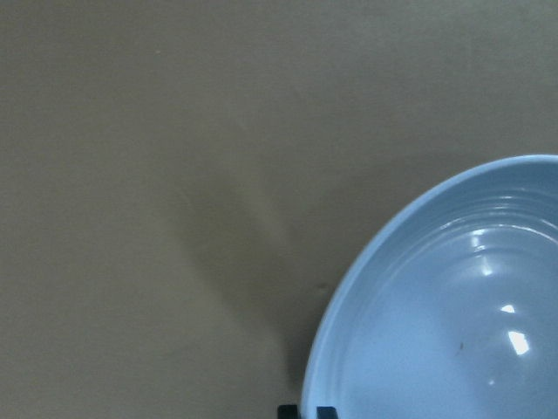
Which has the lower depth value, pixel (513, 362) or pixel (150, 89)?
pixel (150, 89)

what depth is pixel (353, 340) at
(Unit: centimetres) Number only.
16.5

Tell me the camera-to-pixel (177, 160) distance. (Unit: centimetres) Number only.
15.0

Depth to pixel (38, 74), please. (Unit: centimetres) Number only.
13.9

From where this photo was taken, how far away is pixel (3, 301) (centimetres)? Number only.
14.1

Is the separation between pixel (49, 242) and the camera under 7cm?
No

